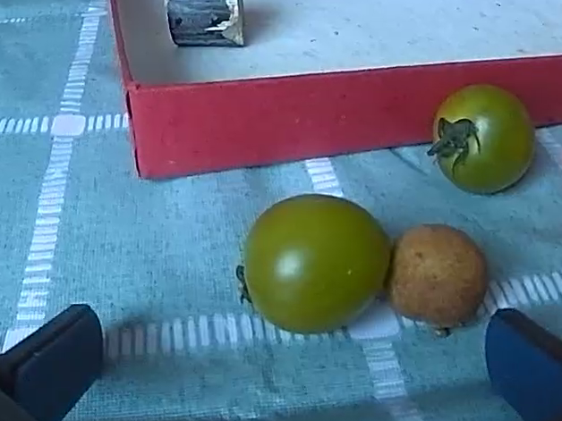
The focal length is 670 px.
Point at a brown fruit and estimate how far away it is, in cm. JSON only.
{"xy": [437, 265], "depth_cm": 15.9}
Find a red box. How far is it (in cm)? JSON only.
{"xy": [371, 10], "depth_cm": 33.0}
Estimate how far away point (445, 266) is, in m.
0.159
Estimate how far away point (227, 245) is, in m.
0.193
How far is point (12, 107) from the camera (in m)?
0.252
